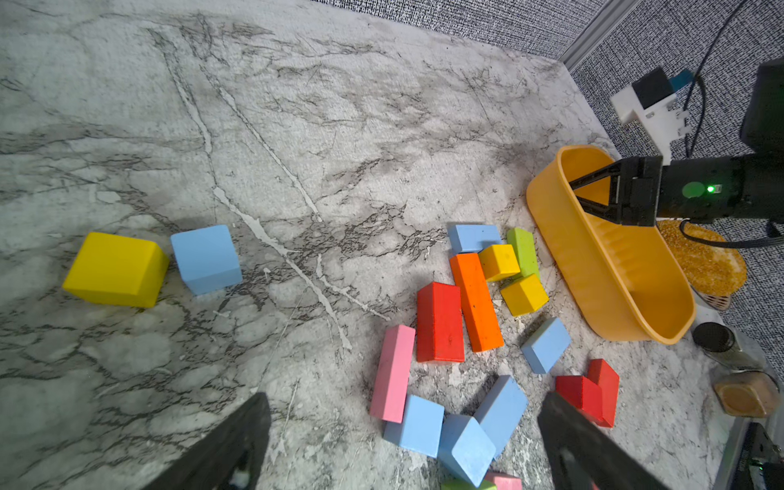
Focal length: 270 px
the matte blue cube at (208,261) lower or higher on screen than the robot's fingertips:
higher
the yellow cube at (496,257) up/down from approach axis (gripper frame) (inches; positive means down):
1.6
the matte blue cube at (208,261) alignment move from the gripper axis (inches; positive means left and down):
[4.5, -0.3]
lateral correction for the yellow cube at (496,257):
right
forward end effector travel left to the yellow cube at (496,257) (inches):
6.9
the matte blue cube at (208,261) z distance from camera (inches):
6.4
